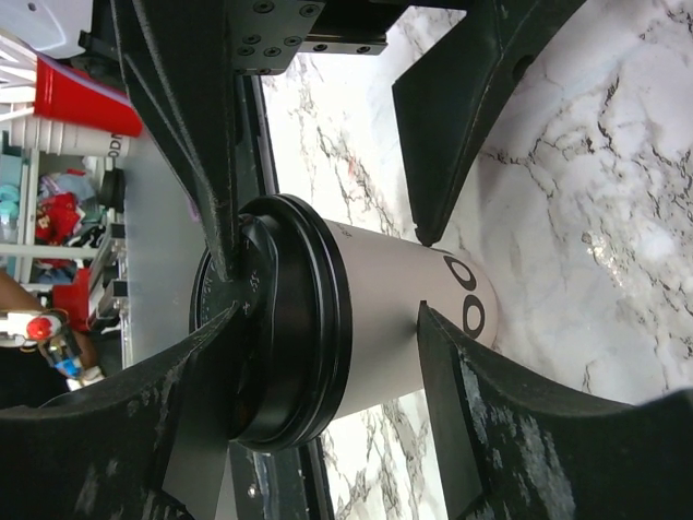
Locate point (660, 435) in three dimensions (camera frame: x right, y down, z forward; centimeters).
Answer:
(2.8, 1.5, 3.7)

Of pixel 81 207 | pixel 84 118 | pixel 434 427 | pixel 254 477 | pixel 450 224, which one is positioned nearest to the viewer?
pixel 434 427

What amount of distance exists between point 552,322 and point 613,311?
0.025 meters

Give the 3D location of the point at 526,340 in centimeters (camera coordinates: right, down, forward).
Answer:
(8.0, 3.6, 18.9)

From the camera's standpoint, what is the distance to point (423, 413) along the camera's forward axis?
233mm

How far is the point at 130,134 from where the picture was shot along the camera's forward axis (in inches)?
30.82

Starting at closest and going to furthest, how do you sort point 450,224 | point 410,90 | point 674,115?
point 674,115
point 410,90
point 450,224

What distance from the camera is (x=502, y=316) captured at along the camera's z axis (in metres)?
0.198

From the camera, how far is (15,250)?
1.795 meters

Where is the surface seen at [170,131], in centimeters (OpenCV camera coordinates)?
(-5.7, -4.1, 13.8)

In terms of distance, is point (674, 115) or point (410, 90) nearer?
point (674, 115)

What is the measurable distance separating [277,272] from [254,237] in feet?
0.059

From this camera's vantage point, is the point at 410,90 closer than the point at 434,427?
No

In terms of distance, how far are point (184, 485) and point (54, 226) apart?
2.229m

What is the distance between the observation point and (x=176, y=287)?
569 millimetres

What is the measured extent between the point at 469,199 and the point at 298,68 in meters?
0.212

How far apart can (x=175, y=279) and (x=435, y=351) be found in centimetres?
51.9

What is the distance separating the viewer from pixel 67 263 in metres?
2.000

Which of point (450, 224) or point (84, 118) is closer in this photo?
point (450, 224)

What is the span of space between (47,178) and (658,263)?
237.7 cm

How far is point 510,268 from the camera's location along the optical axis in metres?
0.196

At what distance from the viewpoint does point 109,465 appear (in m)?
0.062

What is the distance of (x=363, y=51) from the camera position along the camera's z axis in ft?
0.600
